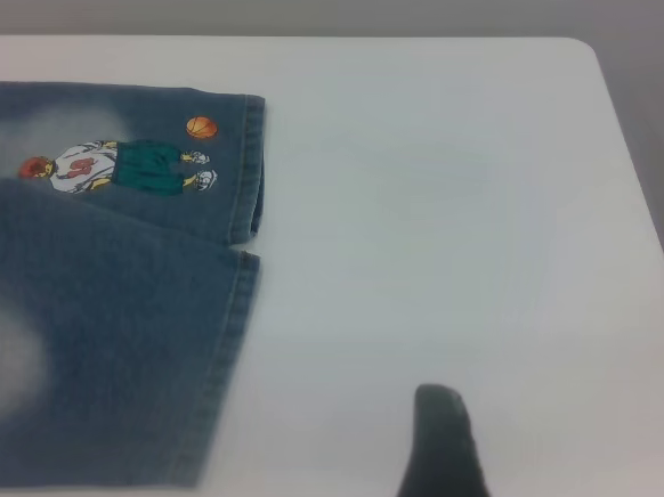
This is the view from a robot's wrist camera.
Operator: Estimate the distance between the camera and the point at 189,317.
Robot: Estimated at 19.8 in.
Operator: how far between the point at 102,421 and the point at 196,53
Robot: approx 16.7 in
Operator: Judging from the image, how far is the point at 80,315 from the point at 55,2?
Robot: My estimate is 18.6 in.
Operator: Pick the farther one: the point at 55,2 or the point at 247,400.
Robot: The point at 55,2 is further.
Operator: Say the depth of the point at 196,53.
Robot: The camera is 28.8 in from the point at 196,53.
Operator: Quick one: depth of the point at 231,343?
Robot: It's roughly 19.4 in from the lens.
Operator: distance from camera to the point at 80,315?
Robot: Around 19.6 in.
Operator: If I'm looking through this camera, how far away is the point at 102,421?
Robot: I'd estimate 17.8 in.
